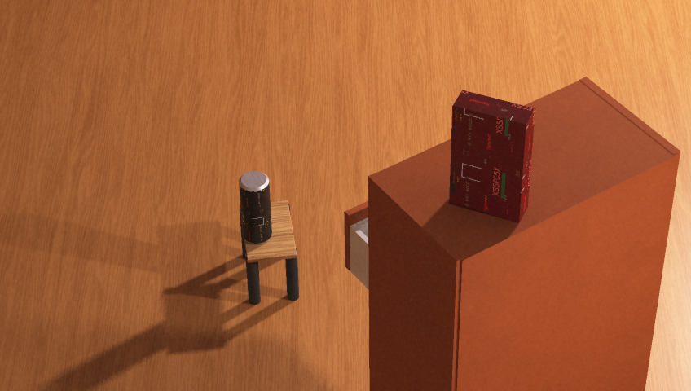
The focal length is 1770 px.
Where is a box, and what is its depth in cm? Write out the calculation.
Pixel: (490, 155)
Endpoints: (450, 153), (531, 159)
Size in the image = sqrt((531 - 450)^2 + (159 - 153)^2) = 81 px
Physical size ≈ 10.8 cm
Distance from the camera = focal length * physical size / size in the image = 1770 * 10.8 / 81 = 236.0 cm
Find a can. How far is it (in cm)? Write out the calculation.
Pixel: (255, 207)
Endpoints: (241, 208), (270, 206)
Size in the image = sqrt((270 - 241)^2 + (208 - 206)^2) = 29 px
Physical size ≈ 5.1 cm
Distance from the camera = focal length * physical size / size in the image = 1770 * 5.1 / 29 = 311.3 cm
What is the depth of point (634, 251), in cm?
255.6
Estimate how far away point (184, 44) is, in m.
3.793
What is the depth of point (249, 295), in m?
3.193
